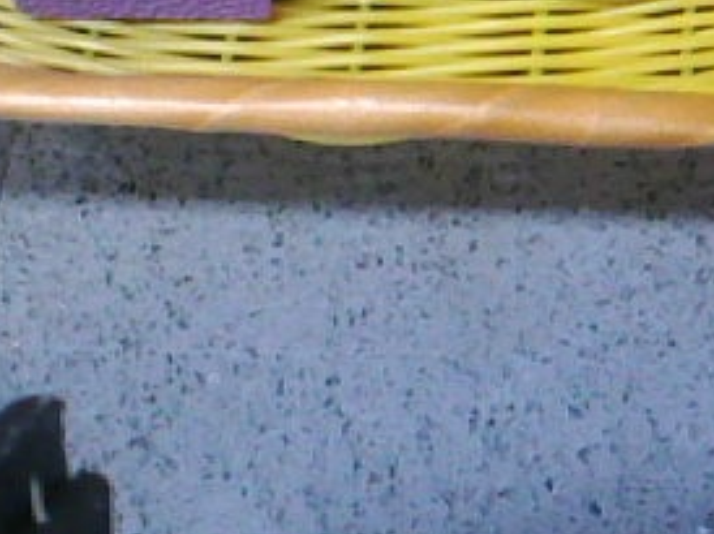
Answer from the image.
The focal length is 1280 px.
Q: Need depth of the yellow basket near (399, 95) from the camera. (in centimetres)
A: Roughly 23.2 cm.
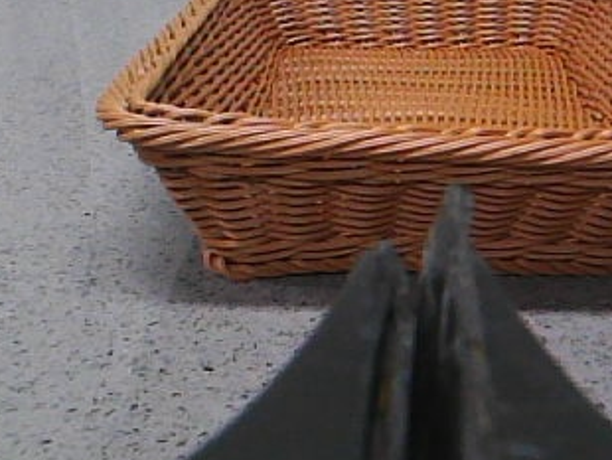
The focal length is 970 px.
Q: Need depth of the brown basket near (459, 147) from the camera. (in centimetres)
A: Roughly 29.5 cm.
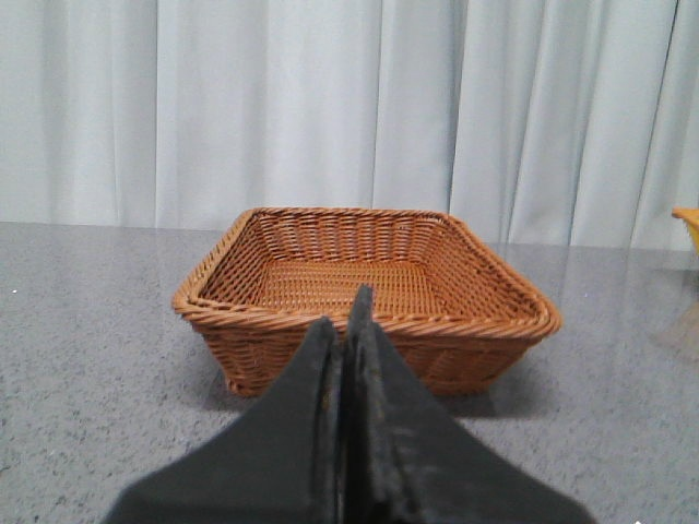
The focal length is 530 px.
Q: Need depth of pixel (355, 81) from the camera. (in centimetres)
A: Roughly 75.0 cm.
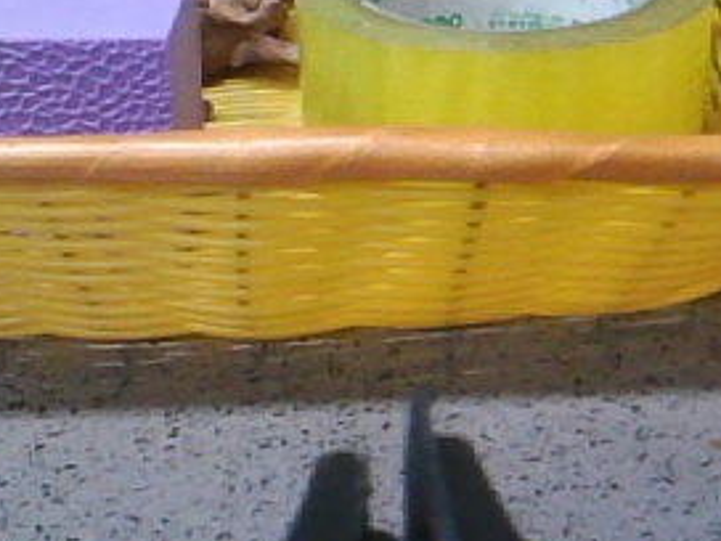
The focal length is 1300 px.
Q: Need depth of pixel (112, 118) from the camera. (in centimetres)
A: Roughly 29.9 cm.
